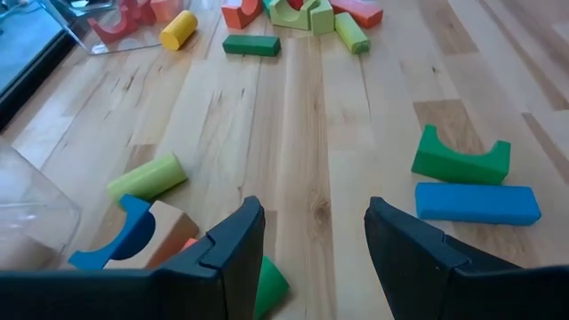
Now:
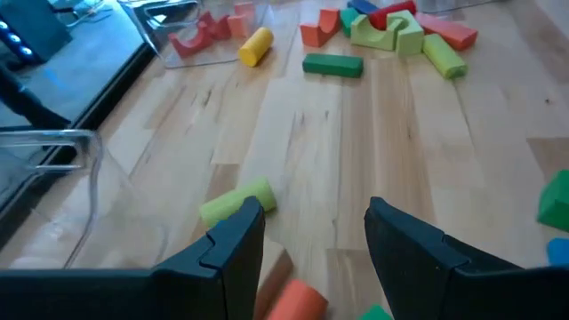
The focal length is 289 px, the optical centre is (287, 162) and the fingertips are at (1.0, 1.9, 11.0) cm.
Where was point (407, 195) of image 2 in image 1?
[307, 159]
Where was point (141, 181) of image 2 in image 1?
[54, 169]
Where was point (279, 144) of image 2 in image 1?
[196, 122]
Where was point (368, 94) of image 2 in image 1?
[283, 71]
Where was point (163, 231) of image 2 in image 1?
[76, 213]
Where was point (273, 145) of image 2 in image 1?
[190, 124]
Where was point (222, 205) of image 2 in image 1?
[128, 182]
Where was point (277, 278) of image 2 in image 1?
[180, 238]
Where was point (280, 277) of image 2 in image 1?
[183, 238]
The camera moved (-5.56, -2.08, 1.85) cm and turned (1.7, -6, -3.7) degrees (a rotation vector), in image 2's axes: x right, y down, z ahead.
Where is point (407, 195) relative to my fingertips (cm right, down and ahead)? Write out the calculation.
Match in image 1: (307, 159)
Lens distortion: small
With the camera's turn undone = (307, 159) rotated by (-1.7, 6, 3.7) degrees = (338, 170)
Disparity in x = 338 - 407 = -69 px
Pixels from centre = 338 - 287 = 51 px
Depth = (focal length * move right - pixels from centre * move ahead) / disparity = (289 * (-5.56) - 51 * 1.85) / (-69) = (-1606.84 - 94.35) / (-69) = -1701.19 / (-69) = 24.7 cm
Right of the camera = (x - centre x) * depth / focal length = (407 - 287) * 24.7 / 289 = 10.3 cm
Down from the camera = (y - centre y) * depth / focal length = (195 - 162) * 24.7 / 289 = 2.8 cm
Offset = (right, down, depth) - fingertips = (10.3, 2.8, 24.7) - (1.0, 1.9, 11.0) = (9.3, 0.9, 13.7) cm
Between the fingers? no
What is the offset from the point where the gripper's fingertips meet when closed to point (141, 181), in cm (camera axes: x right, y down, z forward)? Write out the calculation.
Match in image 1: (54, 169)
Lens distortion: small
With the camera's turn undone = (54, 169) rotated by (-1.7, 6, 3.7) degrees = (100, 164)
Disparity in x = 100 - 141 = -41 px
Pixels from centre = 100 - 287 = -187 px
Depth = (focal length * move right - pixels from centre * move ahead) / disparity = (289 * (-5.56) - (-187) * 1.85) / (-41) = (-1606.84 - (-345.95)) / (-41) = -1260.89 / (-41) = 30.8 cm
Right of the camera = (x - centre x) * depth / focal length = (141 - 287) * 30.8 / 289 = -15.6 cm
Down from the camera = (y - centre y) * depth / focal length = (181 - 162) * 30.8 / 289 = 2.0 cm
Offset = (right, down, depth) - fingertips = (-15.6, 2.0, 30.8) - (1.0, 1.9, 11.0) = (-16.6, 0.1, 19.8) cm
Between the fingers? no
